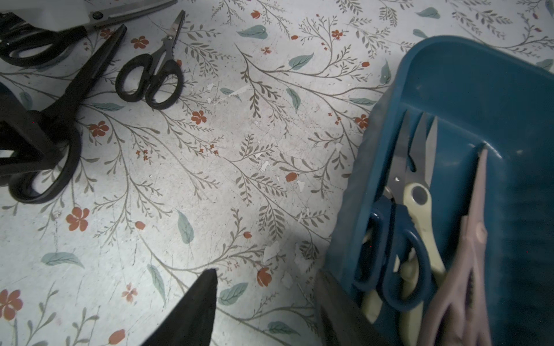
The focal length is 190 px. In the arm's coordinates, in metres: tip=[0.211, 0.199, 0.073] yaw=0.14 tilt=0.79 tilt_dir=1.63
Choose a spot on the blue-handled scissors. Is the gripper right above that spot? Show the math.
Blue-handled scissors: pixel (395, 236)
Going straight down, the gripper lands at: (263, 264)
Offset right in the picture ≈ 0.096 m
Offset up in the picture ≈ 0.021 m
Picture right, in the arm's axes = (cos(yaw), sin(yaw)) = (cos(0.14), sin(0.14)) = (0.990, 0.140)
Picture up, in the arm's axes = (-sin(yaw), cos(yaw)) = (-0.140, 0.990)
Move = offset right * picture right + offset up * picture up = 0.096 * (0.990, 0.140) + 0.021 * (-0.140, 0.990) = (0.092, 0.034) m
Goal = tip + move = (0.211, 0.199) + (0.092, 0.034) = (0.303, 0.233) m
Distance to move = sqrt(0.092^2 + 0.034^2) = 0.098 m
Lined up (within 0.02 m)? 0.098 >= 0.02, so no
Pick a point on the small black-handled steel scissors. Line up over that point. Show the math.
Small black-handled steel scissors: pixel (151, 82)
Going straight down, the gripper lands at: (263, 264)
Offset right in the picture ≈ -0.112 m
Offset up in the picture ≈ 0.153 m
Picture right, in the arm's axes = (cos(yaw), sin(yaw)) = (cos(0.14), sin(0.14)) = (0.990, 0.140)
Picture up, in the arm's axes = (-sin(yaw), cos(yaw)) = (-0.140, 0.990)
Move = offset right * picture right + offset up * picture up = -0.112 * (0.990, 0.140) + 0.153 * (-0.140, 0.990) = (-0.132, 0.136) m
Goal = tip + move = (0.211, 0.199) + (-0.132, 0.136) = (0.079, 0.335) m
Distance to move = sqrt((-0.132)^2 + 0.136^2) = 0.190 m
Already lined up (within 0.02 m)? 0.190 >= 0.02, so no
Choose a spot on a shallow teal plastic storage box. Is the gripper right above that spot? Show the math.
Shallow teal plastic storage box: pixel (487, 94)
Going straight down, the gripper lands at: (263, 264)
Offset right in the picture ≈ 0.184 m
Offset up in the picture ≈ 0.126 m
Picture right, in the arm's axes = (cos(yaw), sin(yaw)) = (cos(0.14), sin(0.14)) = (0.990, 0.140)
Picture up, in the arm's axes = (-sin(yaw), cos(yaw)) = (-0.140, 0.990)
Move = offset right * picture right + offset up * picture up = 0.184 * (0.990, 0.140) + 0.126 * (-0.140, 0.990) = (0.165, 0.150) m
Goal = tip + move = (0.211, 0.199) + (0.165, 0.150) = (0.376, 0.349) m
Distance to move = sqrt(0.165^2 + 0.150^2) = 0.223 m
Lined up (within 0.02 m)? 0.223 >= 0.02, so no
